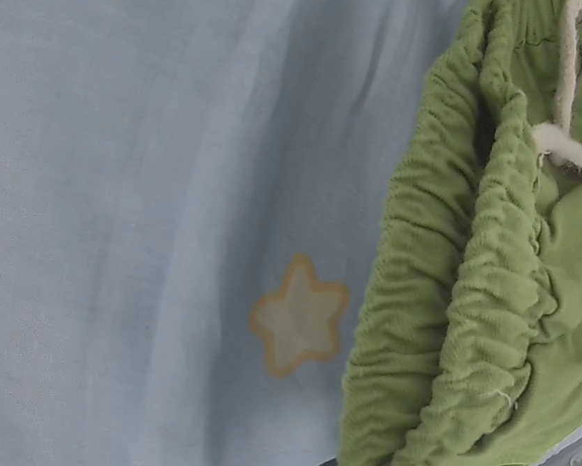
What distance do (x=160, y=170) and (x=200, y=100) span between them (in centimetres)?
1.8

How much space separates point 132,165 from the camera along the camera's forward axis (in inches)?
3.24

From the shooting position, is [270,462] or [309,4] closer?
[309,4]

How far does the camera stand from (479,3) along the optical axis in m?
0.102

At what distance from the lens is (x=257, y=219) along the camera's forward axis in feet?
0.316

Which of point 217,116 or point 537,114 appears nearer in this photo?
point 217,116

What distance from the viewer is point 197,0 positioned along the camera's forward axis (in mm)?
80

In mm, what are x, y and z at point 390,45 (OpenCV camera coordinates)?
(28, -58, 102)

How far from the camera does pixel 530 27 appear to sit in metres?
0.109

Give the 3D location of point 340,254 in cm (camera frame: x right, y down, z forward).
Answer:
(1.5, 0.6, 11.0)

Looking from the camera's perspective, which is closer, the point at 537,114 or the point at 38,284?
the point at 38,284

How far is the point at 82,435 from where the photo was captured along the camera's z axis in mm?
86

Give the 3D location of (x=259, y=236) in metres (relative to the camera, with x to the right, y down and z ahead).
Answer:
(-0.008, 0.001, 0.098)

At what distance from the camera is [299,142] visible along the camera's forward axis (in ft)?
0.320

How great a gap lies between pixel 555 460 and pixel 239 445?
37.1cm

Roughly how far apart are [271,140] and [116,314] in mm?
57

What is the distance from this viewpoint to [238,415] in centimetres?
10.4

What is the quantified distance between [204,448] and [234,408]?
0.016m

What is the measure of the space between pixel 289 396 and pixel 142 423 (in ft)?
0.151

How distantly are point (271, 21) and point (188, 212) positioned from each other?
0.168 ft

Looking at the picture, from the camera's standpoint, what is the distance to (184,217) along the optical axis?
0.088 metres
